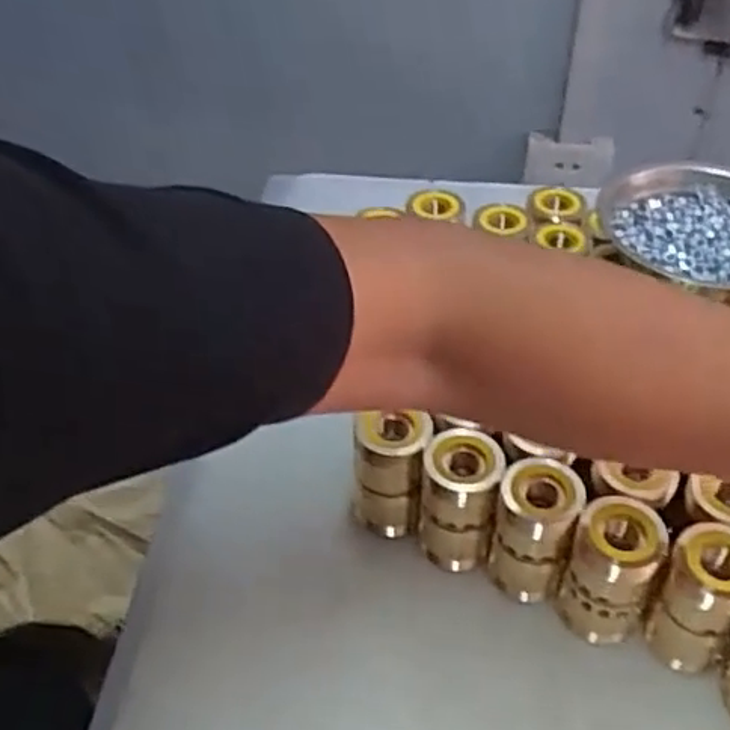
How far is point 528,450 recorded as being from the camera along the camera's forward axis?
42.9cm

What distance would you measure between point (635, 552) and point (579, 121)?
636mm

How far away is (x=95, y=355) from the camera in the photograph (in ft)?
0.938

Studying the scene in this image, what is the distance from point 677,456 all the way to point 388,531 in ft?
0.620

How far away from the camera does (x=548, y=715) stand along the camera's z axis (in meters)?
0.400

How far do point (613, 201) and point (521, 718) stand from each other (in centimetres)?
32.4

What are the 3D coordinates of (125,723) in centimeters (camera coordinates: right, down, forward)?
(-11.1, 16.6, 40.0)

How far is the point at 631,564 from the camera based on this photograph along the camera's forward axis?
1.244ft

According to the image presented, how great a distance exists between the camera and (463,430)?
0.437m

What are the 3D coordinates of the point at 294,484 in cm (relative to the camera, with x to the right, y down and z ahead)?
(-4.0, 6.9, 49.3)

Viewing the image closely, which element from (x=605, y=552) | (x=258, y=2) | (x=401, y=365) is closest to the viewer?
(x=401, y=365)

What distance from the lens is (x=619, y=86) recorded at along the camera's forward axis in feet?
2.838

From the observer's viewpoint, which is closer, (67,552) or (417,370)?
(417,370)

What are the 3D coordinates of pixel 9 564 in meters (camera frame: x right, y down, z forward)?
(-0.271, 0.153, 0.662)

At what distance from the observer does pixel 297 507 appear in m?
0.485

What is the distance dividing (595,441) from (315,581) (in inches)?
7.44

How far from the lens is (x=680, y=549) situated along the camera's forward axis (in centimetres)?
38.7

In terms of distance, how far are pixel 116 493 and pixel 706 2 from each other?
68.2cm

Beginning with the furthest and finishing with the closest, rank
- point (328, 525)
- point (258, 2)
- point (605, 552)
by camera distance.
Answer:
point (258, 2)
point (328, 525)
point (605, 552)

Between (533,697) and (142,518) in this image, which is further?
(142,518)

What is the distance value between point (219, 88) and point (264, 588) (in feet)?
1.536

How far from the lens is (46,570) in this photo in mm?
666

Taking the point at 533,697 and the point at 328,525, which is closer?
the point at 533,697
